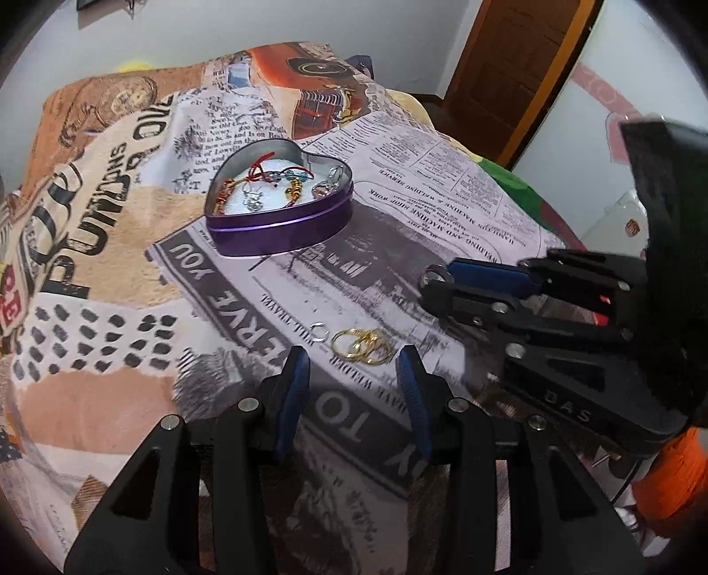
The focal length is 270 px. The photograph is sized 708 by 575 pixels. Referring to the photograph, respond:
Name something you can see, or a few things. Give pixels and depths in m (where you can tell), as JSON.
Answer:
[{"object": "small silver ring", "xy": [319, 332]}, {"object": "brown door", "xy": [509, 67]}, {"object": "purple heart-shaped tin", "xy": [283, 226], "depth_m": 0.156}]

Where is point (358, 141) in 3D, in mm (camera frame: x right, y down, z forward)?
(3, -149, 254)

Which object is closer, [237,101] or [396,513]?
[396,513]

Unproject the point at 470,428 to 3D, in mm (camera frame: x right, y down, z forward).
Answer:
(33, 41, 65)

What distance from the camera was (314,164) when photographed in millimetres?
188

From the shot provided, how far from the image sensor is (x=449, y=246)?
181 mm

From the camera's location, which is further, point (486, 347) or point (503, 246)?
point (503, 246)

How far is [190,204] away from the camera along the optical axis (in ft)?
0.598

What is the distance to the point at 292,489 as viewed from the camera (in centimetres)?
7.8

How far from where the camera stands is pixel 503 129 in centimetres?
142.4

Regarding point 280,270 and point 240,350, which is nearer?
point 240,350

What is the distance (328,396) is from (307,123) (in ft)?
0.911

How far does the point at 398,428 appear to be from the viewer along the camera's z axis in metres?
0.110

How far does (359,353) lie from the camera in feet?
0.442

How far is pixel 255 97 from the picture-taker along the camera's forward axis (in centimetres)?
25.4

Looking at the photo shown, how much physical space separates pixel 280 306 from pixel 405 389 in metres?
0.081

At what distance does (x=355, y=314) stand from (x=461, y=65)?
2.209 meters

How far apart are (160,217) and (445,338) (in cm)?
21.5
